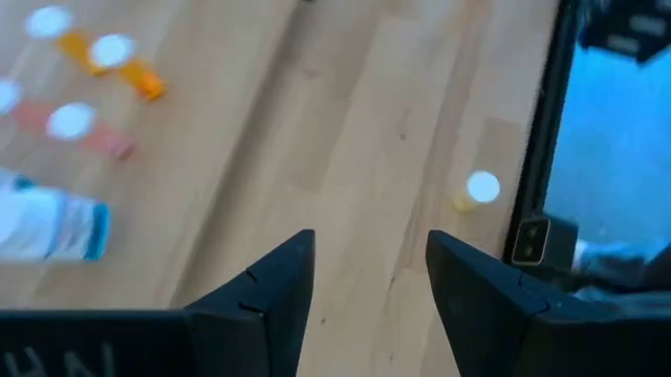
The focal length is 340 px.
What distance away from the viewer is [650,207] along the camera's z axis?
1128 millimetres

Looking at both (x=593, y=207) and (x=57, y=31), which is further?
(x=593, y=207)

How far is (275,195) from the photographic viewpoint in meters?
0.348

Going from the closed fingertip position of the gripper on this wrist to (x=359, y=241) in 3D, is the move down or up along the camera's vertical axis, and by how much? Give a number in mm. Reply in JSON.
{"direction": "down", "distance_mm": 31}

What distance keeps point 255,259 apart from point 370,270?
11.4 centimetres

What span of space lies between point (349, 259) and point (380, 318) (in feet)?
0.206

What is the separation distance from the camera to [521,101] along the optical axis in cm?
37.5

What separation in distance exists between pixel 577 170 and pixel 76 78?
4.469 feet

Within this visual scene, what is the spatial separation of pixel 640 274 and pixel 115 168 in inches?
44.12

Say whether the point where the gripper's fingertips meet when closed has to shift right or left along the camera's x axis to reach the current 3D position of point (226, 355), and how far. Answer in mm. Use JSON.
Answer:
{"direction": "left", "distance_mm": 26}

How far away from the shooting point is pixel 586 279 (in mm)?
1007

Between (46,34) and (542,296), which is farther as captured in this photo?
(46,34)

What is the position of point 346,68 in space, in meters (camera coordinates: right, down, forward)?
(0.009, -0.139, 0.383)

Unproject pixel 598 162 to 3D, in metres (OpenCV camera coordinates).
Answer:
(0.902, -0.100, 1.166)

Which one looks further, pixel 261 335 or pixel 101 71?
pixel 101 71

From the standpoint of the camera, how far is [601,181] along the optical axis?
1.149 metres

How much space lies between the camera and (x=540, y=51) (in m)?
0.391

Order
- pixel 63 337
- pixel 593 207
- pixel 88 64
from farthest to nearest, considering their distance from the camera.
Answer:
pixel 593 207
pixel 88 64
pixel 63 337

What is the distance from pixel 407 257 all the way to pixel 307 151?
0.489ft

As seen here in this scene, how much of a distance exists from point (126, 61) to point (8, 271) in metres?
0.206

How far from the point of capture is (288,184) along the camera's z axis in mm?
351

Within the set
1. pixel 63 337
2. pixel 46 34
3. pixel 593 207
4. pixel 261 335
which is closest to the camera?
pixel 63 337

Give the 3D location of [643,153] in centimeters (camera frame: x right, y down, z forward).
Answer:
(106.9, -13.4, 117.7)

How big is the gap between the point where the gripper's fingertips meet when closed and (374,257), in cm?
23.1

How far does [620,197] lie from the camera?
3.726 feet

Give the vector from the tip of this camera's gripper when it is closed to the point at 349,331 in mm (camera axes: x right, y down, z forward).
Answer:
(0, 113, 209)

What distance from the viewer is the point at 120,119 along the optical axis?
0.320 meters
